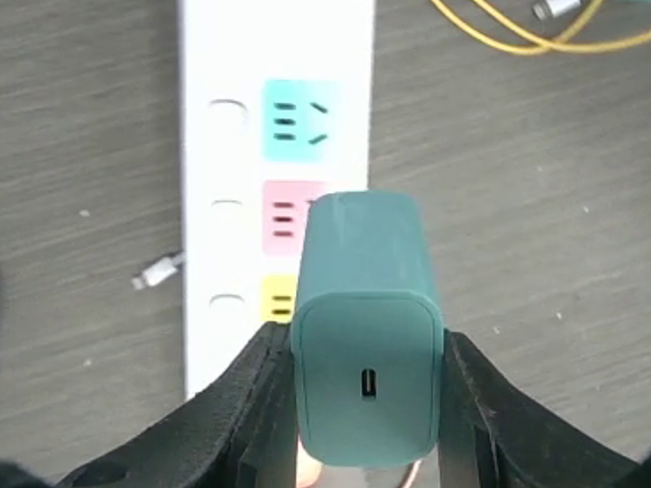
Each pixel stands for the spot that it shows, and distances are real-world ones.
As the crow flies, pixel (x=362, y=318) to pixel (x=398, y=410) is 29mm.
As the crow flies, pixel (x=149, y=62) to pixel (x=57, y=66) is 40mm.
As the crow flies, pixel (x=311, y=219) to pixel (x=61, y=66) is 214mm.
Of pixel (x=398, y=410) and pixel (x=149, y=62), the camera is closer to pixel (x=398, y=410).
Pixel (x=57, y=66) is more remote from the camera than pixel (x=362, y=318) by 197mm.
